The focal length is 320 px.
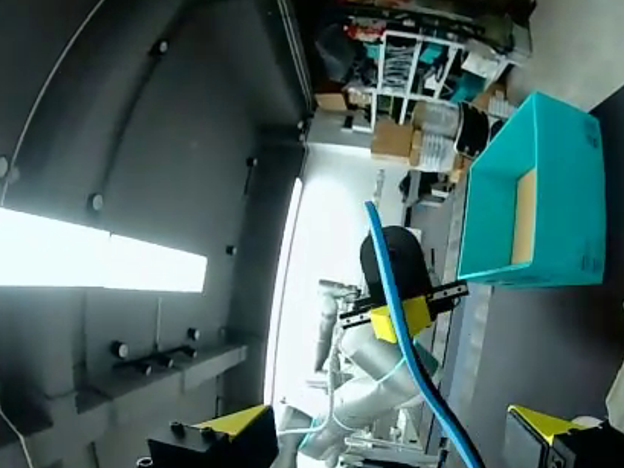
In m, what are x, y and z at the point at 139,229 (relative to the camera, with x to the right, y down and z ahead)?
(-1.768, -0.126, 2.940)

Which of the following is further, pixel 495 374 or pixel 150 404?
pixel 150 404

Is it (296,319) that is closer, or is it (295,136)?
(296,319)

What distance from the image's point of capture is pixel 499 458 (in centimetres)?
48.3

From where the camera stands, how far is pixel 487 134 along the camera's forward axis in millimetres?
1425

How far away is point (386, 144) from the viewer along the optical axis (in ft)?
8.860

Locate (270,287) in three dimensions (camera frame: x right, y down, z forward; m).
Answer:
(-0.671, 0.828, 5.078)

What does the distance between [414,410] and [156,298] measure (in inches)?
114.73

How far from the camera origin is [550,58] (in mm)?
1802

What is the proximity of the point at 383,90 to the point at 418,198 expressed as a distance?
5.053 feet

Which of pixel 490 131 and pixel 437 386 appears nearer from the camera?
pixel 437 386

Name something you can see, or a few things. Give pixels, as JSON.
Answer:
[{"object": "insole", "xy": [432, 395]}]

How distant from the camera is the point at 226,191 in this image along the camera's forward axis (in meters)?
4.684

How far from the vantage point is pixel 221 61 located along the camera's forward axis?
11.853ft

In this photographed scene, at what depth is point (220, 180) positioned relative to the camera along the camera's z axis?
444.9cm

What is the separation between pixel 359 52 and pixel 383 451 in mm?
3778

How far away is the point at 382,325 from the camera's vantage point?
9.53 inches

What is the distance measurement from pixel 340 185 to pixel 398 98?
1.665 m
